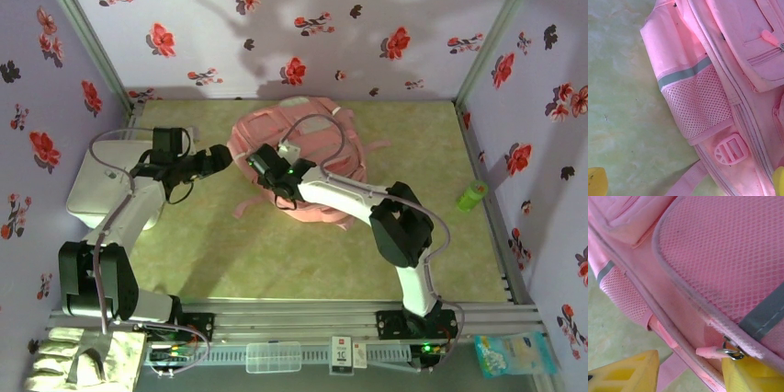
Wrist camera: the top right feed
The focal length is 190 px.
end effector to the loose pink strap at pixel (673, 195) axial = 9cm
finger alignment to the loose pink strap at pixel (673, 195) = 3cm to the left, then 15cm down
